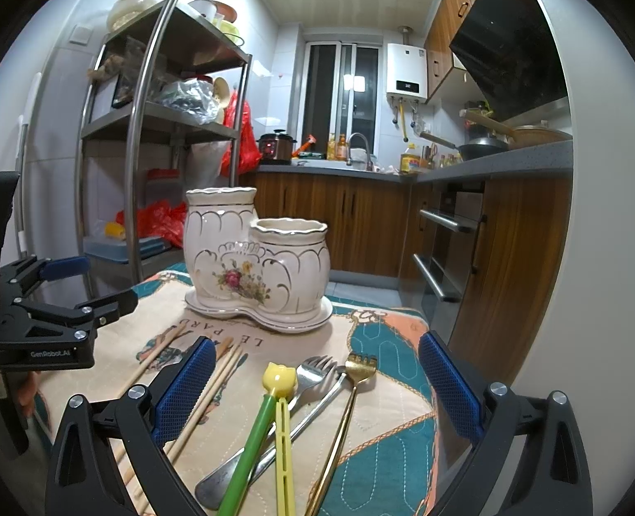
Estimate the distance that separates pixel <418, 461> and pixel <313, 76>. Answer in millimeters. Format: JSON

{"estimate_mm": 2708}

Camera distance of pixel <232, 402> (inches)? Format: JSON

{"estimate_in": 6.6}

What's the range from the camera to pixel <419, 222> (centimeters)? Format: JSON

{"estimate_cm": 123.6}

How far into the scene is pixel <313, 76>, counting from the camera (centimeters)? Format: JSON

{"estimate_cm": 202.8}

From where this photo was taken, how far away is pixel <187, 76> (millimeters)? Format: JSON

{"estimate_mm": 883}

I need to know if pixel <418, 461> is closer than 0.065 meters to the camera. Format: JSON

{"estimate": false}

